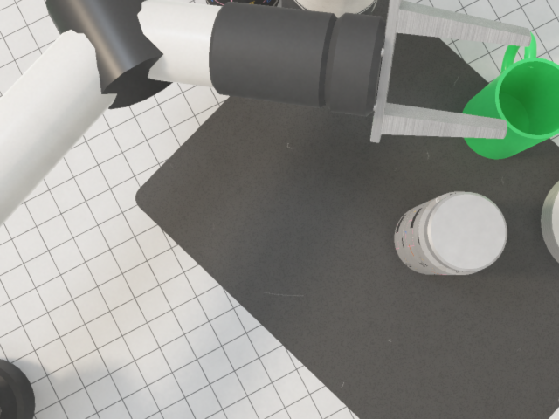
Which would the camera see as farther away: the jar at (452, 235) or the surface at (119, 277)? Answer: surface at (119, 277)
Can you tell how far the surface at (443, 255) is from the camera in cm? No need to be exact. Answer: 48
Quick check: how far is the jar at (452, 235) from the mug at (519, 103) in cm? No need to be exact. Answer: 21
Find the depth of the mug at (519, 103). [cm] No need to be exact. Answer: 62
